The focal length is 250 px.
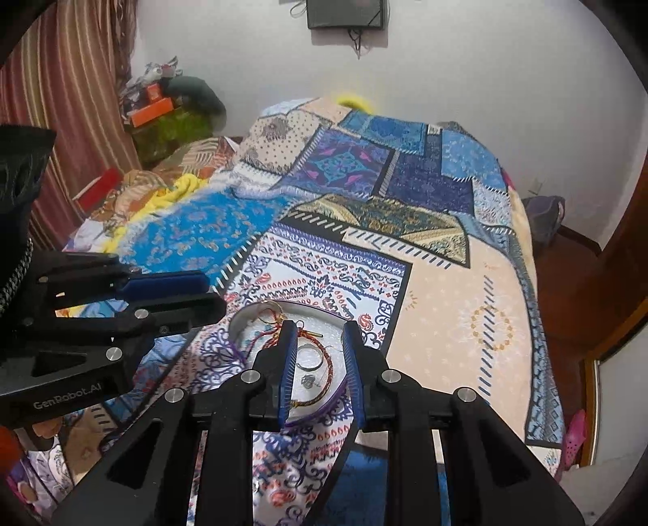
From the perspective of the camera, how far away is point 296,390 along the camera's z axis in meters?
0.154

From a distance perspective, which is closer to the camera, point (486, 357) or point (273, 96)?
point (486, 357)

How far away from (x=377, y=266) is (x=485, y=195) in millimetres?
397

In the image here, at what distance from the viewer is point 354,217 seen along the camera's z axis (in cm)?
31.5

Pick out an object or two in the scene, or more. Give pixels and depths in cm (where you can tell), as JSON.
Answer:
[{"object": "red-and-gold braided cord", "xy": [329, 370]}, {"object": "round tin tray", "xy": [243, 319], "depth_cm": 18.6}]

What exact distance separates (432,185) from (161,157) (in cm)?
163.3

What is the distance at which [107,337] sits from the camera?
7.2cm

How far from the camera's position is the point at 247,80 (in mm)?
1232

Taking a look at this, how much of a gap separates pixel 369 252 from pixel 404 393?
21.6 cm

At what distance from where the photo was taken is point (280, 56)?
3.496ft

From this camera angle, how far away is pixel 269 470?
0.128 metres

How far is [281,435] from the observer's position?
5.85 inches

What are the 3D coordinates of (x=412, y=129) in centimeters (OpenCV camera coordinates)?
(29.6, -42.1, 64.1)

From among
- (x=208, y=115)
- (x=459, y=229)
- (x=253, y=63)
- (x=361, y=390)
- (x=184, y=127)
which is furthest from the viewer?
(x=208, y=115)

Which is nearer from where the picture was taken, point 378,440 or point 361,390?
point 361,390

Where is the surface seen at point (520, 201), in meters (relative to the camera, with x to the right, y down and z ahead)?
(0.528, -0.169, 0.466)

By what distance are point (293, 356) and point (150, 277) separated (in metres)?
0.092

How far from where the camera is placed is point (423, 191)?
1.593 ft
